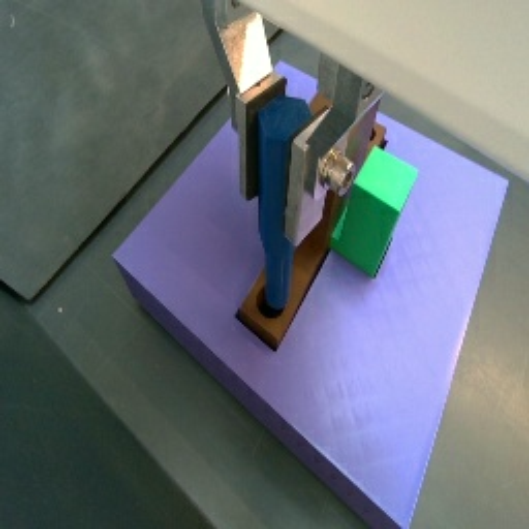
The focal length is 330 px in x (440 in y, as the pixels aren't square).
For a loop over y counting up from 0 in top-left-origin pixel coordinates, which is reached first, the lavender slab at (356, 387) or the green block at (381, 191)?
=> the green block
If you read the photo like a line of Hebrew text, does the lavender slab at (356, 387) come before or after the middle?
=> before
